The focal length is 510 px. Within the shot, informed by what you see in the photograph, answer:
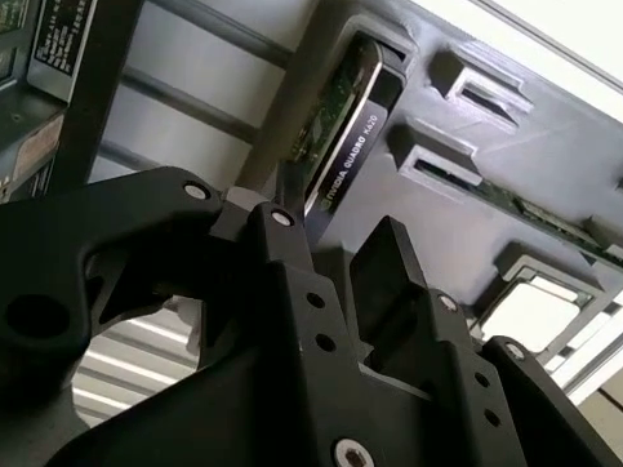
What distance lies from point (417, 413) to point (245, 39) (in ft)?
0.597

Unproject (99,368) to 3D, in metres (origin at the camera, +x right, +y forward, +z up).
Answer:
(-0.136, 0.328, -0.087)

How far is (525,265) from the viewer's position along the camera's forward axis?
10.15 inches

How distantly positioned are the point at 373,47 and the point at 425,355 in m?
0.106

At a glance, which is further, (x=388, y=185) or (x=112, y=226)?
(x=388, y=185)

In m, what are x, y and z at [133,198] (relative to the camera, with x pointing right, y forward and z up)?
(-0.033, 0.095, 0.007)

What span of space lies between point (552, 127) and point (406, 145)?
0.072 m

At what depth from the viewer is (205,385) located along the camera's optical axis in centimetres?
7.2

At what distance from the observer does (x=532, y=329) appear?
0.907 feet

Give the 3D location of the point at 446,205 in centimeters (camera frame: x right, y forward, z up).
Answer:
(6.8, 25.5, 1.4)

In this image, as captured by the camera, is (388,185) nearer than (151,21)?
No

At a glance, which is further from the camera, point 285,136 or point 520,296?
point 520,296

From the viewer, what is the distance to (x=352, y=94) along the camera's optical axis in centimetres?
15.8

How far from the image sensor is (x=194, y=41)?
0.722 feet

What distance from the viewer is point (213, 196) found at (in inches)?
4.42

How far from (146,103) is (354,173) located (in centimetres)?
12.0

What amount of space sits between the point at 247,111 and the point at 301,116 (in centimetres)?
3.7

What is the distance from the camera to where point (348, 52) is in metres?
0.182

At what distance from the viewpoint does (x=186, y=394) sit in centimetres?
6.9

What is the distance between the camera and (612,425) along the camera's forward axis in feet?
5.894

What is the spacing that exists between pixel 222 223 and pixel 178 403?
4.9 cm

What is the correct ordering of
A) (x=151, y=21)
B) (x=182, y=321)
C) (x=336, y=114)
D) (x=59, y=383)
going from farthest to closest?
1. (x=182, y=321)
2. (x=151, y=21)
3. (x=336, y=114)
4. (x=59, y=383)

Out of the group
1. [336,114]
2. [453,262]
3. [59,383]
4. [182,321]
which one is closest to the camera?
[59,383]
